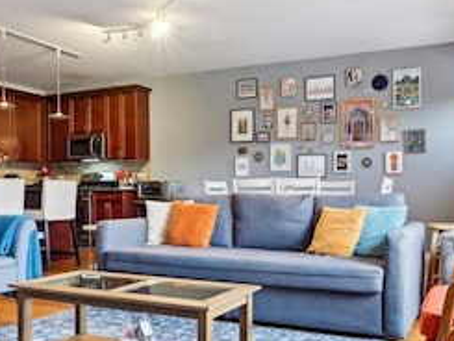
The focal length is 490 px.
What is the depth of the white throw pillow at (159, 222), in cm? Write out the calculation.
Edge pixels: (158, 200), (154, 245)
True size ≈ 35.5 cm
Apparent size = sqrt((158 - 154)^2 + (245 - 200)^2) = 45 px
Distance = focal length * true size / apparent size = 490 * 35.5 / 45 = 386.6 cm
